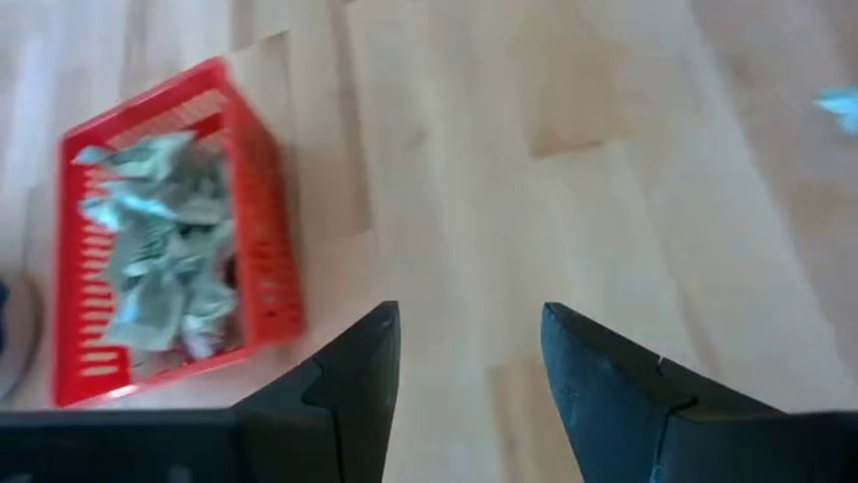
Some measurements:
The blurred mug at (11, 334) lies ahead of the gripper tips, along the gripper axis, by 13.7 cm.
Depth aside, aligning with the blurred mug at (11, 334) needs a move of 27.5 cm left and 8.9 cm down.
